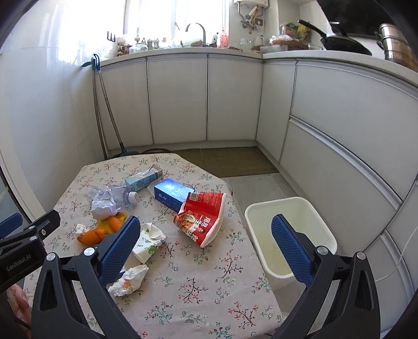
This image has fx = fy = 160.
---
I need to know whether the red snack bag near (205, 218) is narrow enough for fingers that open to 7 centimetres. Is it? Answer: no
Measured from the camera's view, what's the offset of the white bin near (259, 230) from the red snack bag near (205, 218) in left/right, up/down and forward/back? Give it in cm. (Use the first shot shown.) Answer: right: 17.2 centimetres, down: 8.1 centimetres, forward: 11.3 centimetres
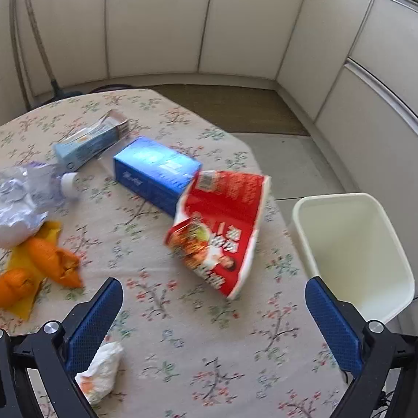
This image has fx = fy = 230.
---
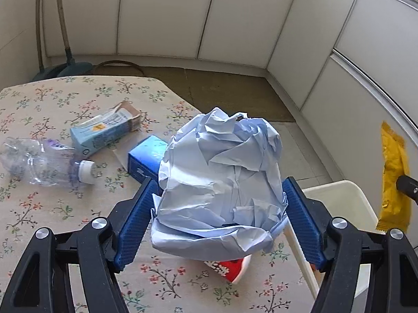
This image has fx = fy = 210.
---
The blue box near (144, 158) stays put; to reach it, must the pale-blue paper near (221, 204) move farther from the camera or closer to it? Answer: farther
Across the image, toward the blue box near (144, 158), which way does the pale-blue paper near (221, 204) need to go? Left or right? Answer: left
